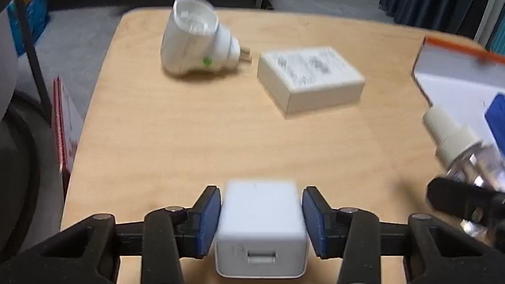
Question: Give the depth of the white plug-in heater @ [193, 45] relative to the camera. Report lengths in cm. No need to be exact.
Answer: approx. 23 cm

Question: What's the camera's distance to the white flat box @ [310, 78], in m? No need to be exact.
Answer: approx. 0.24 m

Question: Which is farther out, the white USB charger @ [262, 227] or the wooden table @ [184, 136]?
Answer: the wooden table

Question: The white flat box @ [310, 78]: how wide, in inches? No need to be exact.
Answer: approx. 3 in

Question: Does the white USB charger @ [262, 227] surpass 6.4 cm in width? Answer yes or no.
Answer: no

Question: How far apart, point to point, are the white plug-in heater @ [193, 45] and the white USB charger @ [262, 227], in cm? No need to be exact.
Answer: approx. 16 cm

